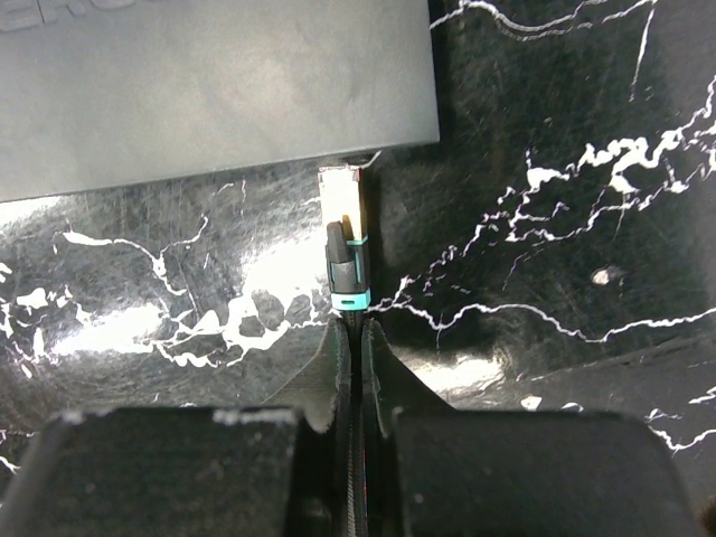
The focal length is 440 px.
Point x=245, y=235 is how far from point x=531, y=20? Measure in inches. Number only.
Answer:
4.2
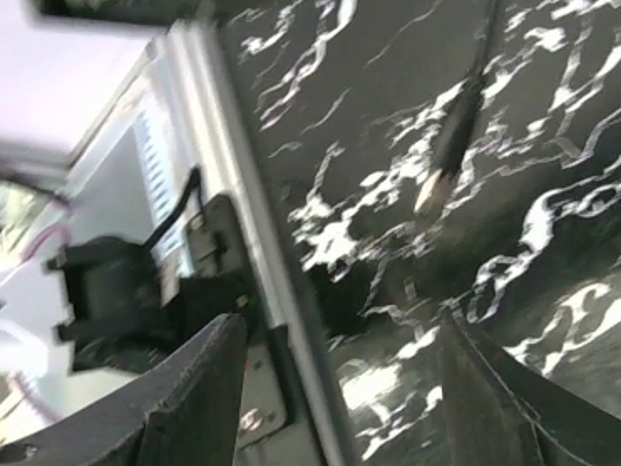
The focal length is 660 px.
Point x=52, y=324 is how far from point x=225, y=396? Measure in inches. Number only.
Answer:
12.4
